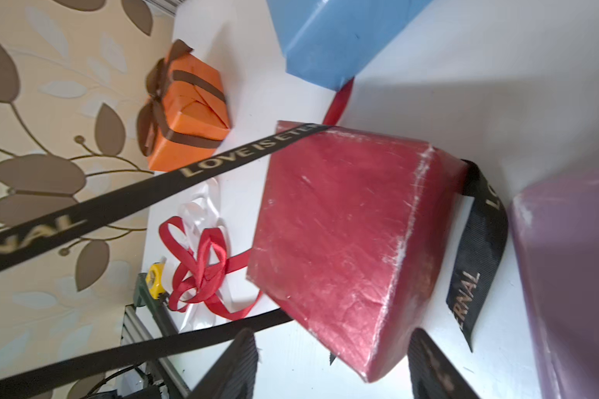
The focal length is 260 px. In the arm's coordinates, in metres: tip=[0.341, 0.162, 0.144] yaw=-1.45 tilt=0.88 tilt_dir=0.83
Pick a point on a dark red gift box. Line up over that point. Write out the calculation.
Dark red gift box: at (359, 197)
Spot straight below the gripper: (403, 309)
Gap right in the image ≈ -0.021 m
Gap up in the image ≈ 0.060 m
Image right, in the arm's axes = (cos(yaw), sin(yaw)) = (cos(-1.45), sin(-1.45)) = (0.121, -0.993)
Image up, in the arm's axes = (-sin(yaw), cos(yaw)) = (0.993, 0.121)
Move = gap right · image right + gap up · image up = -0.021 · (0.121, -0.993) + 0.060 · (0.993, 0.121) = (0.057, 0.028) m
New position = tip + move = (0.341, 0.162) + (0.057, 0.028) = (0.398, 0.190) m
Length of the move = √(0.057² + 0.028²) = 0.064 m
Lined up before moving (within 0.02 m)? 0.064 ≥ 0.02, so no
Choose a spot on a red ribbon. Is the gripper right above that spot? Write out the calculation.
Red ribbon: at (207, 277)
Spot straight below the gripper: (403, 309)
Gap right in the image ≈ -0.364 m
Gap up in the image ≈ -0.020 m, after correcting for the viewing angle (in raw pixels, the point is above the landing spot)
Image right, in the arm's axes = (cos(yaw), sin(yaw)) = (cos(-1.45), sin(-1.45)) = (0.121, -0.993)
Image up, in the arm's axes = (-sin(yaw), cos(yaw)) = (0.993, 0.121)
Move = gap right · image right + gap up · image up = -0.364 · (0.121, -0.993) + (-0.020) · (0.993, 0.121) = (-0.064, 0.359) m
New position = tip + move = (0.341, 0.162) + (-0.064, 0.359) = (0.277, 0.521) m
Length of the move = √((-0.064)² + 0.359²) = 0.365 m
Lined up (within 0.02 m)? 0.365 ≥ 0.02, so no
